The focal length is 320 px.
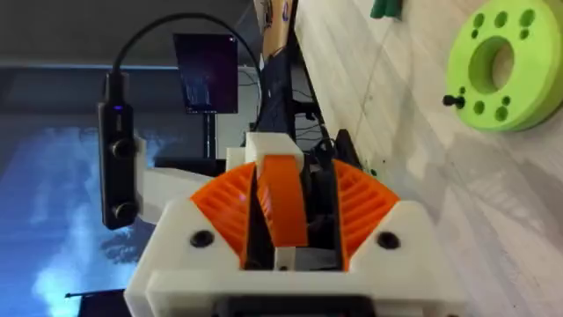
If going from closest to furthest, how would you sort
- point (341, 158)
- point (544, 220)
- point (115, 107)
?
1. point (544, 220)
2. point (115, 107)
3. point (341, 158)

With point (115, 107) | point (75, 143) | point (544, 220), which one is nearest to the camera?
point (544, 220)

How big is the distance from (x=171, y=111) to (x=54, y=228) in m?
1.290

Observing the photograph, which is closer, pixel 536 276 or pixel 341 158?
pixel 536 276

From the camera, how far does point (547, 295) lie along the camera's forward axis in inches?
7.93

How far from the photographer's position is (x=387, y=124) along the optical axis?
0.388 m

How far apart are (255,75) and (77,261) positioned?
5.675ft

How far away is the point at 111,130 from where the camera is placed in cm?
30.6

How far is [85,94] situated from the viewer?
2732 mm

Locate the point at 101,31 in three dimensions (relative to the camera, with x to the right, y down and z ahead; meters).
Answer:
(-1.579, -1.054, 2.763)

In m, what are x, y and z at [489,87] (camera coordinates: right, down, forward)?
(0.147, -0.048, 0.231)

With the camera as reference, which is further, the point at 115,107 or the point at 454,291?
the point at 115,107

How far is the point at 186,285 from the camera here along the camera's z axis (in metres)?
0.100

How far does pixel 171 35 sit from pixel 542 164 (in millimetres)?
3157

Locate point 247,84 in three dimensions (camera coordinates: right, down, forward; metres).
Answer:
(-0.283, -0.524, 2.422)

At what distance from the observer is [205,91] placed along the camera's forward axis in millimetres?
2122

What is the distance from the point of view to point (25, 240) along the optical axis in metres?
2.128

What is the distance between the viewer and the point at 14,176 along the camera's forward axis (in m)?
2.301

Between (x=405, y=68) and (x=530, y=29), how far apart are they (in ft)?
0.536

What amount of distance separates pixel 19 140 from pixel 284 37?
7.493ft

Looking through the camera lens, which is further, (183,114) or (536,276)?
(183,114)

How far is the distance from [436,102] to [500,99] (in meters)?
0.093

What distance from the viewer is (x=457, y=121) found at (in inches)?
10.76
